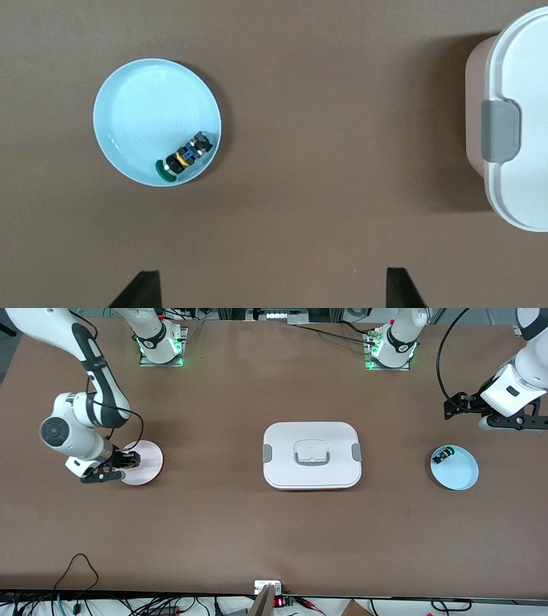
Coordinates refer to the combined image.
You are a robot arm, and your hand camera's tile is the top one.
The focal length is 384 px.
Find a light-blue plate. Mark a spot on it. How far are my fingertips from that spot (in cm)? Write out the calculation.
Where the fingertips would meet: pixel (276, 276), depth: about 16.4 cm
Light-blue plate: pixel (140, 112), depth: about 55.5 cm
Ahead = object depth - fingertip depth = 55.5 - 16.4 = 39.1 cm
Right of the fingertips: about -22.2 cm
Down from the fingertips: about -8.9 cm
Total distance = sqrt(ahead^2 + right^2 + down^2) = sqrt(39.1^2 + (-22.2)^2 + (-8.9)^2) = 45.8 cm
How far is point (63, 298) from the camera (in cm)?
62.1
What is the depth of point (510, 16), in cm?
51.1
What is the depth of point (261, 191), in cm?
57.2
